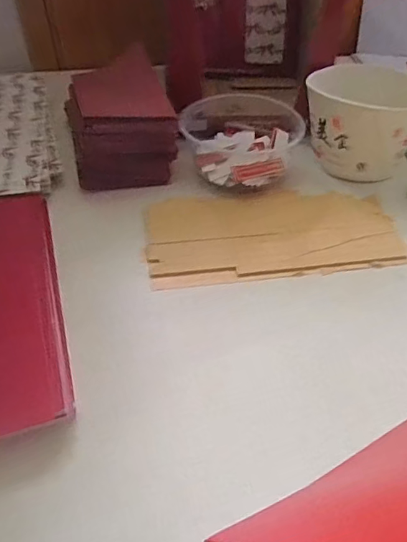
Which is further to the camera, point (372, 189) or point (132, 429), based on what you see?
point (372, 189)

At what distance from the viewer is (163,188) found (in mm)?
558

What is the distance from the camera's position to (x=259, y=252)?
1.564ft

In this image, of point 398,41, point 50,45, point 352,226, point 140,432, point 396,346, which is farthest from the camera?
point 398,41

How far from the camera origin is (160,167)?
557mm

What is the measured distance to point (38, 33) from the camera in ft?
2.467

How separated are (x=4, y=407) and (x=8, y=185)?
24.9cm

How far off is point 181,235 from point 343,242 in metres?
0.164

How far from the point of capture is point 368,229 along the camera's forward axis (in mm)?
496

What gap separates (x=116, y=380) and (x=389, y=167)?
0.388m

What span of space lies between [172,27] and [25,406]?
645 mm

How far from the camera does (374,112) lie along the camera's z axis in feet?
1.679

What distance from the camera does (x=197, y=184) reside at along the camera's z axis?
55.7 cm

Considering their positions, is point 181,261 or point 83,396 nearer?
point 83,396

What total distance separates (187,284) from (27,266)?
0.142 metres

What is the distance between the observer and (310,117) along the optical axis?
57.3 cm

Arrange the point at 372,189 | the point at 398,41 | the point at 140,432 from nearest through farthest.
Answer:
the point at 140,432 < the point at 372,189 < the point at 398,41

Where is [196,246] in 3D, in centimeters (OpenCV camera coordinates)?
(-0.6, -2.4, 48.4)

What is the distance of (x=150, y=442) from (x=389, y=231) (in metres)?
0.322

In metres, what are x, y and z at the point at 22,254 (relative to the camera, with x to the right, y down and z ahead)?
(-0.161, -0.013, 0.452)

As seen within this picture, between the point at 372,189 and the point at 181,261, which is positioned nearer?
the point at 181,261

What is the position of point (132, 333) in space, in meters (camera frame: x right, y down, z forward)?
(-0.058, 0.053, 0.408)

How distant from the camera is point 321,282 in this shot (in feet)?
1.455
